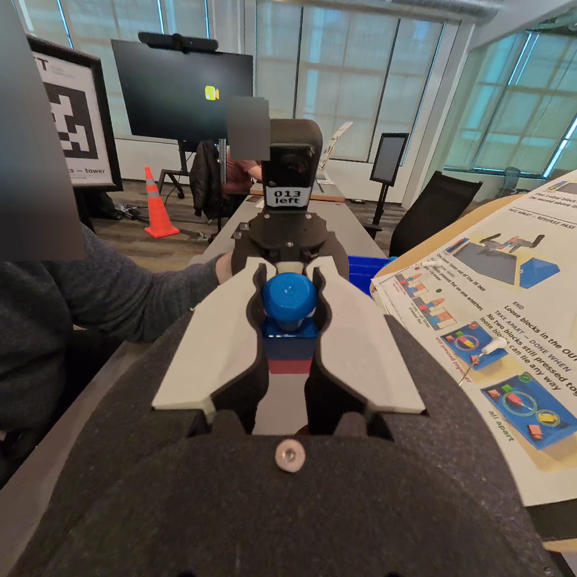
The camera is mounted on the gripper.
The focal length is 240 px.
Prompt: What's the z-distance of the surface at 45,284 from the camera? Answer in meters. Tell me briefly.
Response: The estimated depth of the surface at 45,284 from the camera is 0.302 m.

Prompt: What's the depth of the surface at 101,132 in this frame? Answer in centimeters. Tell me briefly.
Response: From the viewpoint of this photo, the surface at 101,132 is 65.9 cm away.

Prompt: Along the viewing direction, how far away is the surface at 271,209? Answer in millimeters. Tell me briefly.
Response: The depth of the surface at 271,209 is 238 mm.

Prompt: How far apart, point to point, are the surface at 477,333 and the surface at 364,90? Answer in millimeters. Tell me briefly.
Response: The real-world distance between the surface at 477,333 and the surface at 364,90 is approximately 5504 mm.

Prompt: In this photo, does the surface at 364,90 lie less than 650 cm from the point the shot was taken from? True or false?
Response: True.

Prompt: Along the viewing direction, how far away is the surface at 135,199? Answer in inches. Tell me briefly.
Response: The z-distance from the camera to the surface at 135,199 is 158.0 in.

